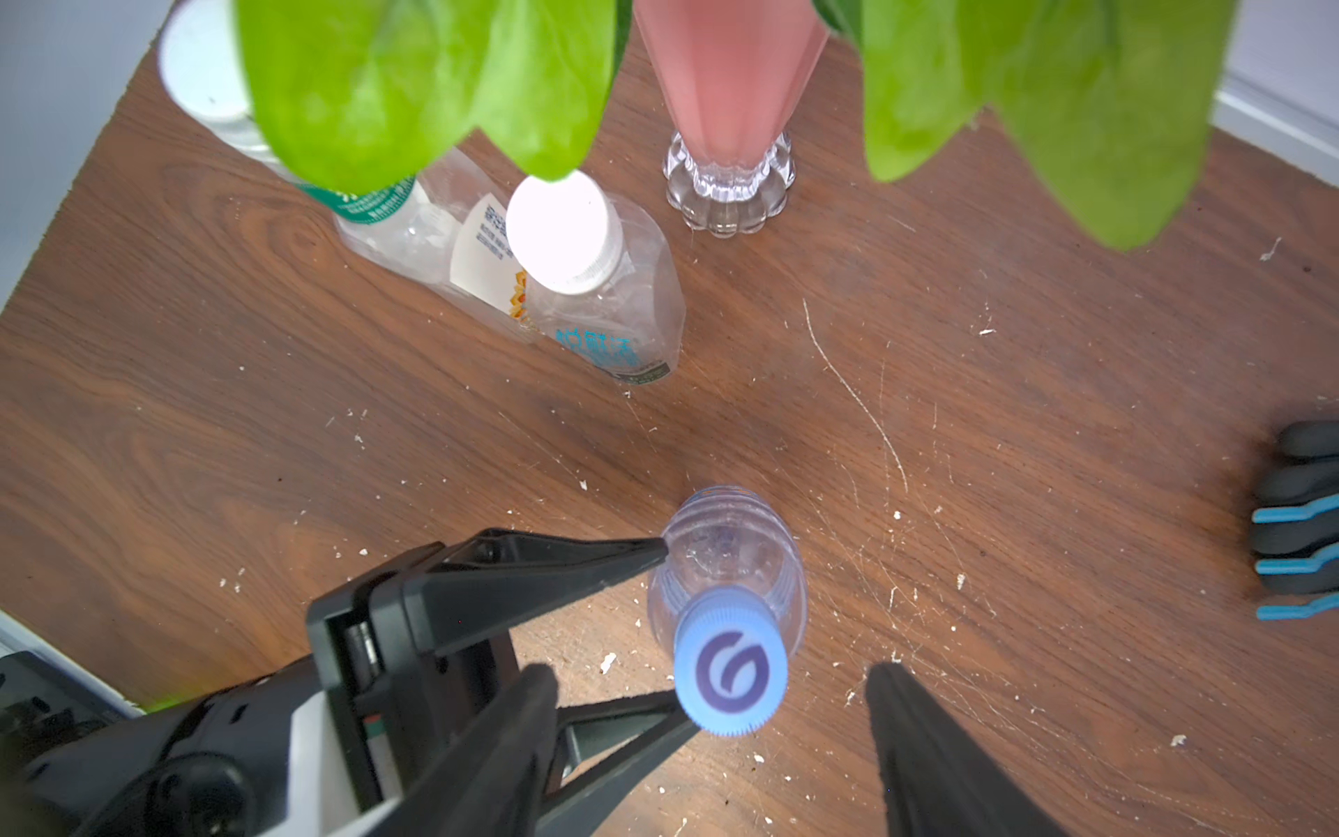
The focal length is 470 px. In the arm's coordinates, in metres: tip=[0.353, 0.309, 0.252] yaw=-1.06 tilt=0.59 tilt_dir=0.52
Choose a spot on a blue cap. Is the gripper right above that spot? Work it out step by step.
Blue cap: at (732, 667)
Going straight down, the gripper lands at: (696, 638)
Error right in the image: about 0.009 m
Error up in the image: about -0.006 m
Image right, in the arm's axes = (cos(yaw), sin(yaw)) = (cos(-1.06), sin(-1.06)) = (0.489, -0.872)
Image up, in the arm's axes = (-sin(yaw), cos(yaw)) = (0.872, 0.489)
Move = error right * image right + error up * image up = 0.009 * (0.489, -0.872) + (-0.006) * (0.872, 0.489) = (-0.001, -0.011) m
Target = tip + move = (0.353, 0.309) + (-0.001, -0.011) = (0.352, 0.298) m
Length of the move = sqrt((-0.001)^2 + (-0.011)^2) = 0.011 m
Lined up (within 0.02 m)? 0.011 < 0.02, so yes
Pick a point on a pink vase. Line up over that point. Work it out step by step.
Pink vase: at (736, 54)
Going straight down, the gripper lands at: (696, 638)
Error right in the image: about 0.014 m
Error up in the image: about 0.191 m
Image right, in the arm's axes = (cos(yaw), sin(yaw)) = (cos(-1.06), sin(-1.06)) = (0.489, -0.872)
Image up, in the arm's axes = (-sin(yaw), cos(yaw)) = (0.872, 0.489)
Move = error right * image right + error up * image up = 0.014 * (0.489, -0.872) + 0.191 * (0.872, 0.489) = (0.173, 0.081) m
Target = tip + move = (0.353, 0.309) + (0.173, 0.081) = (0.526, 0.390) m
Length of the move = sqrt(0.173^2 + 0.081^2) = 0.191 m
Already lined up (within 0.02 m)? 0.191 >= 0.02, so no
